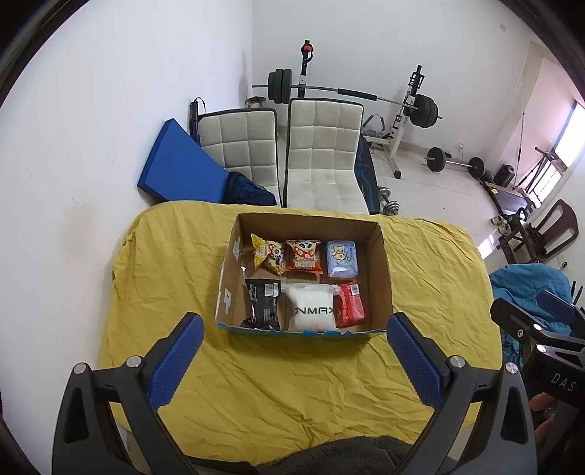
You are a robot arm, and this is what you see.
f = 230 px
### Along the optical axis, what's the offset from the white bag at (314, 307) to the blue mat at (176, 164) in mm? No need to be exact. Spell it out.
Two hundred forty-four millimetres.

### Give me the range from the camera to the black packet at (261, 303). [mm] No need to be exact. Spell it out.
Four hundred seventy millimetres.

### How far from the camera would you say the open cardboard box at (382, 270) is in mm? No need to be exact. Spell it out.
Four hundred fifty-eight millimetres.

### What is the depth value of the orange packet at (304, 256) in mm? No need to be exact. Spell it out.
Five hundred eleven millimetres.

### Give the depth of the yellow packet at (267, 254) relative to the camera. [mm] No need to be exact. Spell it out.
Five hundred five millimetres.

